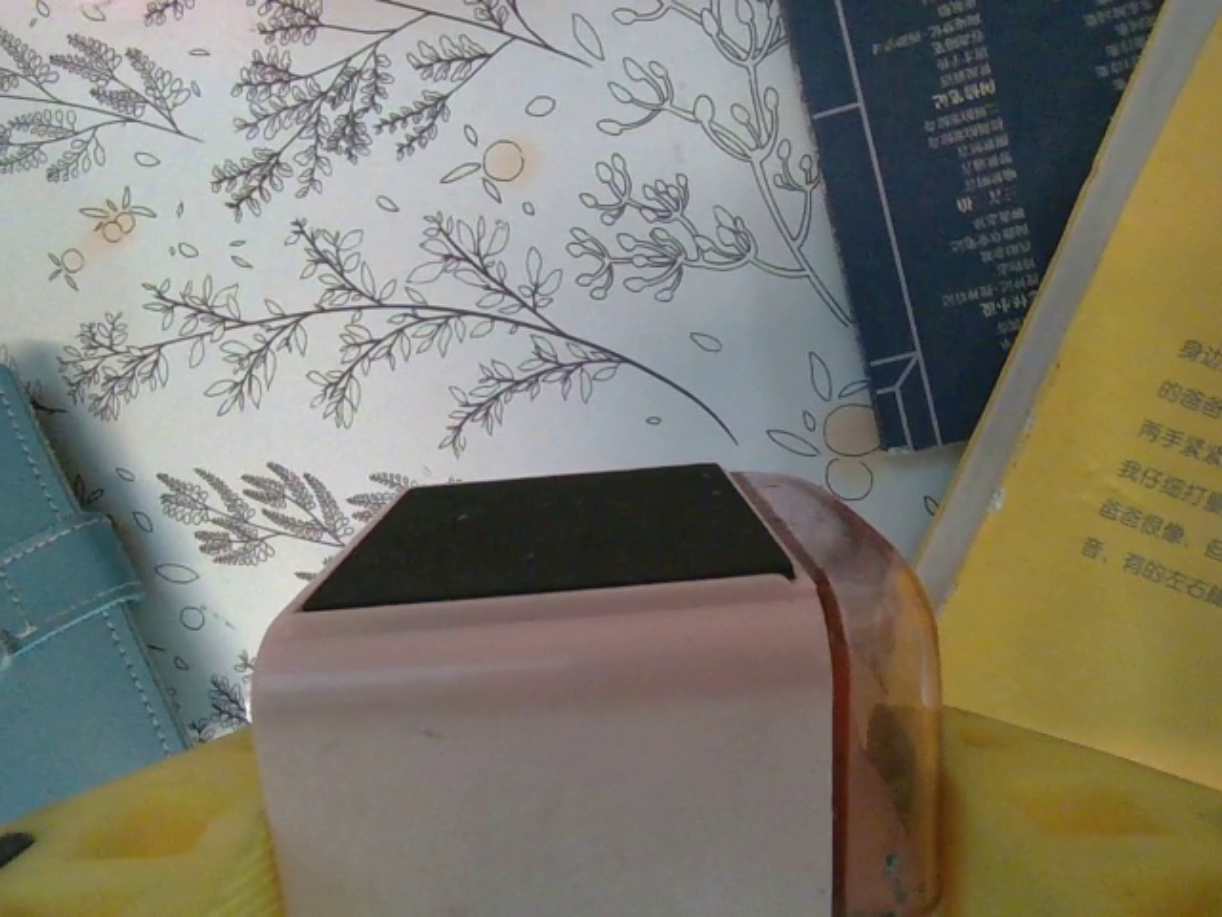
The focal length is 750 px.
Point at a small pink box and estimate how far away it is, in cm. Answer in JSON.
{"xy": [573, 669], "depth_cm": 5.7}
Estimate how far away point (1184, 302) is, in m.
0.121
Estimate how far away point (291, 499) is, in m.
0.171
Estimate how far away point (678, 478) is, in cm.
8.8
